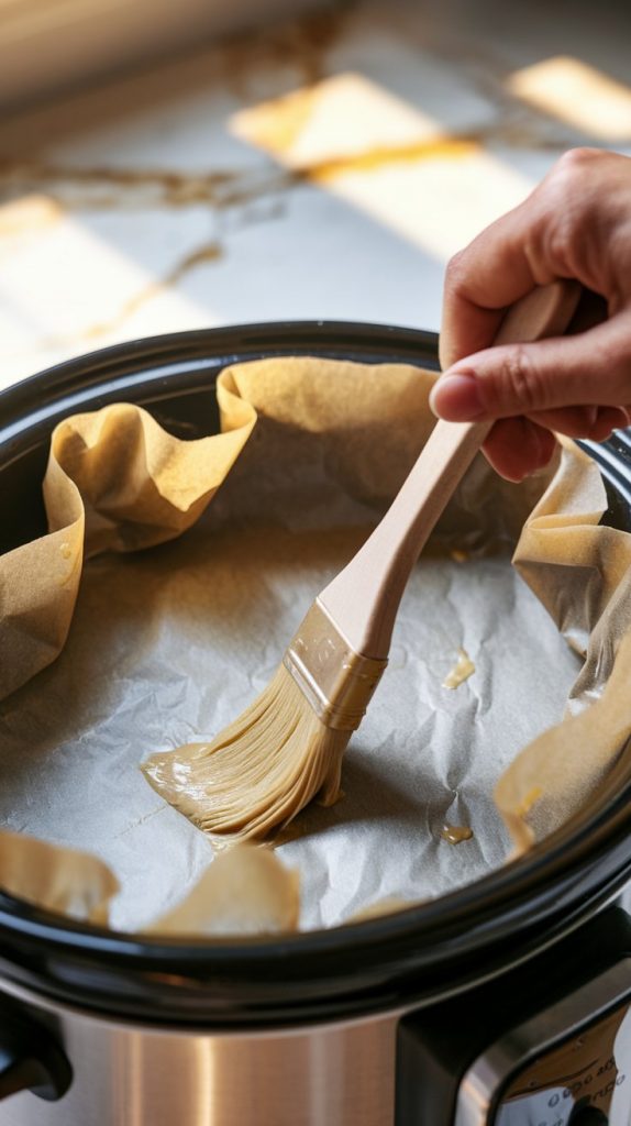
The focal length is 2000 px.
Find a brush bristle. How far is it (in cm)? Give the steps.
Pixel: (254, 765)
Endpoints: (172, 804), (349, 732)
Apparent size = √((349 − 172)² + (804 − 732)²) = 191 px
Real size ≈ 6.1 cm
Distance from the camera = focal length × real size / apparent size = 2000 × 6.1 / 191 = 63.9 cm
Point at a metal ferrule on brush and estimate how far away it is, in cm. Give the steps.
Pixel: (332, 671)
Endpoints: (305, 618), (357, 726)
Apparent size = √((357 − 305)² + (726 − 618)²) = 120 px
Real size ≈ 3.7 cm
Distance from the camera = focal length × real size / apparent size = 2000 × 3.7 / 120 = 61.7 cm
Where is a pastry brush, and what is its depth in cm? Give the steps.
Pixel: (336, 643)
Endpoints: (214, 832), (566, 283)
Apparent size = √((566 − 214)² + (832 − 283)²) = 652 px
Real size ≈ 20.2 cm
Distance from the camera = focal length × real size / apparent size = 2000 × 20.2 / 652 = 62.0 cm
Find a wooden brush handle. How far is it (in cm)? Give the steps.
Pixel: (427, 495)
Endpoints: (345, 637), (558, 282)
Apparent size = √((558 − 345)² + (637 − 282)²) = 414 px
Real size ≈ 12.7 cm
Distance from the camera = focal length × real size / apparent size = 2000 × 12.7 / 414 = 61.4 cm
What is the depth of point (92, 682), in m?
0.68
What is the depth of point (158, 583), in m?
0.71
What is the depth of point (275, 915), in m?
0.52
